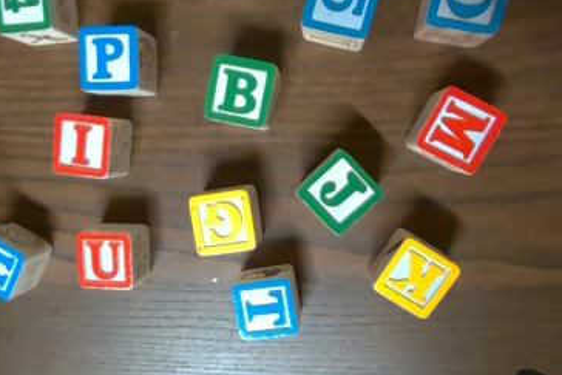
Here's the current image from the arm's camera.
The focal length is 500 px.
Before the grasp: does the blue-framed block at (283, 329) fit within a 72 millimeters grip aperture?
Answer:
yes
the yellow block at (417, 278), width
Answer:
30 millimeters
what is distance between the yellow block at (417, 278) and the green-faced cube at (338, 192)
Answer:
56 millimeters
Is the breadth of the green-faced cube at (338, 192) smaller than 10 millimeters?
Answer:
no
